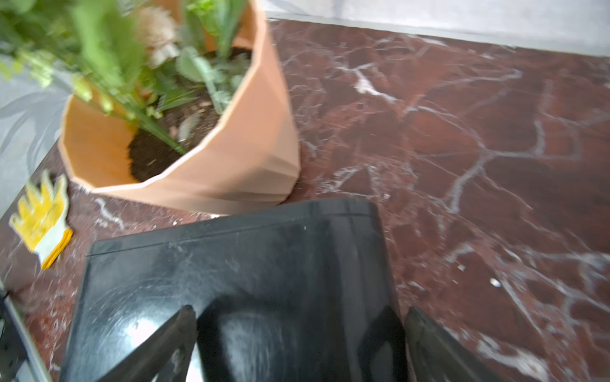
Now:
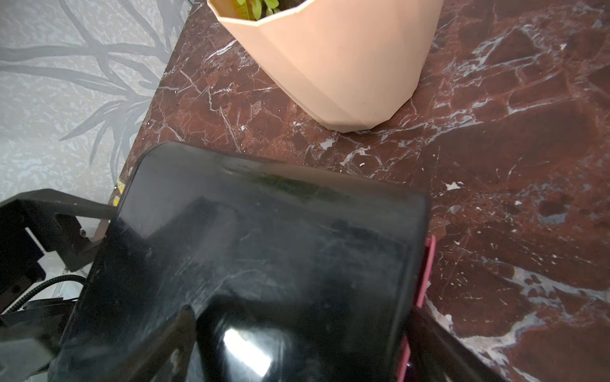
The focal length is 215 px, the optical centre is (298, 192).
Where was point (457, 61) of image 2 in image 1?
[323, 177]
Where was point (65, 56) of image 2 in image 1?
out of view
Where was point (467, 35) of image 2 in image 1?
[336, 156]
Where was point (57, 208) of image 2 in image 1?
out of view
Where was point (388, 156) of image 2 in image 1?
hidden
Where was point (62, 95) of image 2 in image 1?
out of view
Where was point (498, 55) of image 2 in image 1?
[348, 184]
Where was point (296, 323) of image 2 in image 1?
moved
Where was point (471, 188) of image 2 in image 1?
hidden
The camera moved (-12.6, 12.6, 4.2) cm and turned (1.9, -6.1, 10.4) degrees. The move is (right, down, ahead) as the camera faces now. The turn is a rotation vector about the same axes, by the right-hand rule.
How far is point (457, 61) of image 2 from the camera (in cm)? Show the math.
Match in image 1: (323, 177)
Lens distortion: small, but non-square pixels can throw off triangulation
Depth ≈ 25.5 cm
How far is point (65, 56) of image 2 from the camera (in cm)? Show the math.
Match in image 1: out of view, so can't triangulate
Depth ≈ 48.0 cm
